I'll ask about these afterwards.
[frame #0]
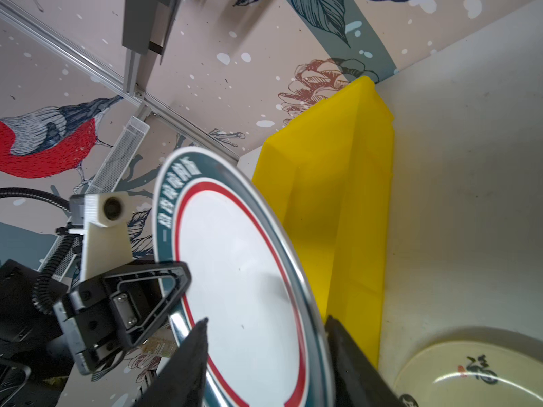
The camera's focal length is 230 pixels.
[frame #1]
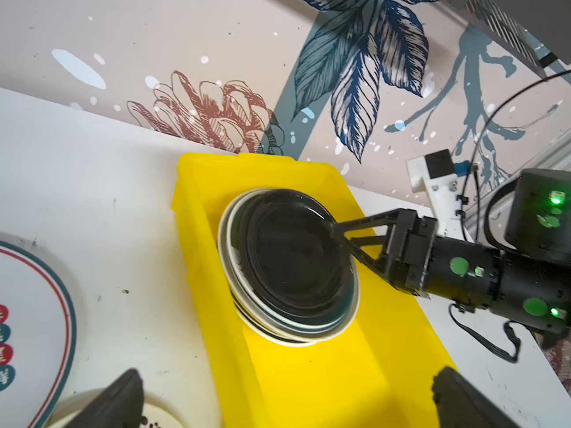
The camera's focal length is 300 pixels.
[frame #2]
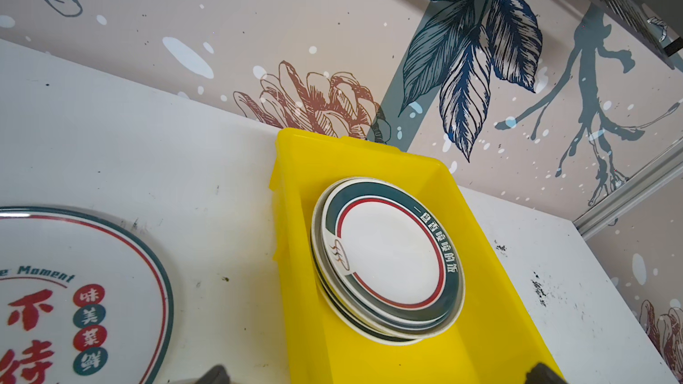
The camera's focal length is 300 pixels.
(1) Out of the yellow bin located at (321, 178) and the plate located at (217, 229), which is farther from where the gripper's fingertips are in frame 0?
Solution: The yellow bin.
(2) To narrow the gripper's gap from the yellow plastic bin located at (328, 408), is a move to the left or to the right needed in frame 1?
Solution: Right.
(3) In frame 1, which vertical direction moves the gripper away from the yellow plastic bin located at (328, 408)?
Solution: Up.
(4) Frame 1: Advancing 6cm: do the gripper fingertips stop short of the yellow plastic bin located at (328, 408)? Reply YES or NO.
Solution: YES.
